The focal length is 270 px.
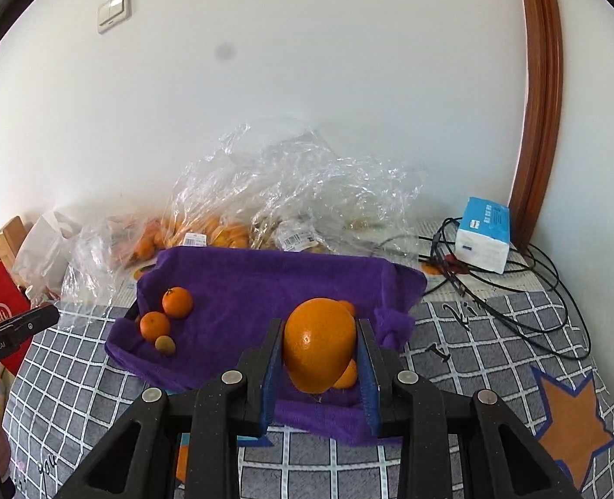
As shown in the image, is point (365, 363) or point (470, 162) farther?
point (470, 162)

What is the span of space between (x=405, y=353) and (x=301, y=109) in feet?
1.278

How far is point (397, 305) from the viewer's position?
0.288 m

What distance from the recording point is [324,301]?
112 millimetres

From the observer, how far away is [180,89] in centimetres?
37.9

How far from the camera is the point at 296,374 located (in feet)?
0.330

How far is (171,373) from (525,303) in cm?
45.6

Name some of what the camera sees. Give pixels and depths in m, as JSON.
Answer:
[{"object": "blue-white box", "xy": [484, 234], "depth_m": 0.328}, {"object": "small yellow-green fruit", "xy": [165, 345], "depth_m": 0.269}]

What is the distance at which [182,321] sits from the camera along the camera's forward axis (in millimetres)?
316

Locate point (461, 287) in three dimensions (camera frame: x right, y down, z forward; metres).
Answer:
(0.210, 0.051, 0.319)

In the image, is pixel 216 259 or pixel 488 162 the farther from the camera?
pixel 488 162

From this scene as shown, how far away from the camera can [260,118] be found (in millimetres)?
410

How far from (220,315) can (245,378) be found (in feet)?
0.875

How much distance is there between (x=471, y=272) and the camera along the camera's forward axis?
1.134 feet

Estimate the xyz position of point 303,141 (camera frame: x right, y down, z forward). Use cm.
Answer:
(-0.7, -17.7, 41.6)

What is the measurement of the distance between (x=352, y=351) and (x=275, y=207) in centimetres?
35.1

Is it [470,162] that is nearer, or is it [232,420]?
[232,420]

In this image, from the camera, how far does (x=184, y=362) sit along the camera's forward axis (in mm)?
267
